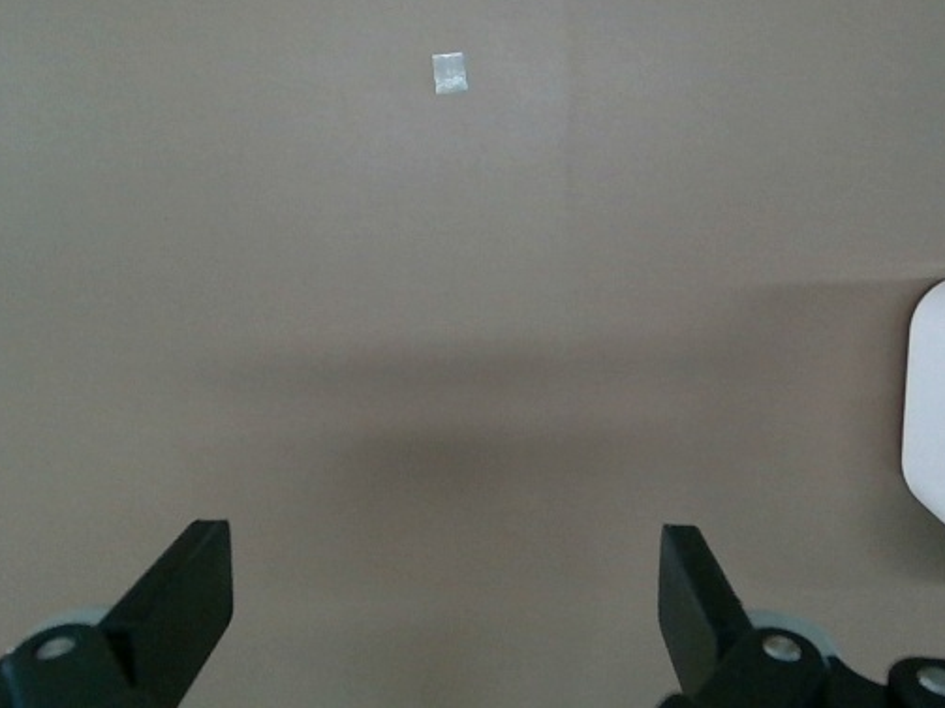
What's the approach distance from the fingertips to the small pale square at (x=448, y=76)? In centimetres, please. 41.4
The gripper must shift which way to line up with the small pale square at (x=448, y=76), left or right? left
